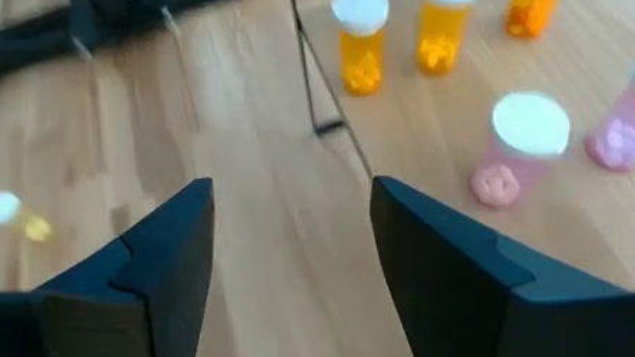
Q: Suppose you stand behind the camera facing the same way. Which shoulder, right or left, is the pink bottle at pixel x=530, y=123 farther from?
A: left
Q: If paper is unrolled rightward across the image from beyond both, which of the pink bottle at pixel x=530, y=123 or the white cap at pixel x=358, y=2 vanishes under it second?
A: the pink bottle
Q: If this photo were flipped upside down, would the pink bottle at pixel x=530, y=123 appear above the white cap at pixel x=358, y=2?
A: yes
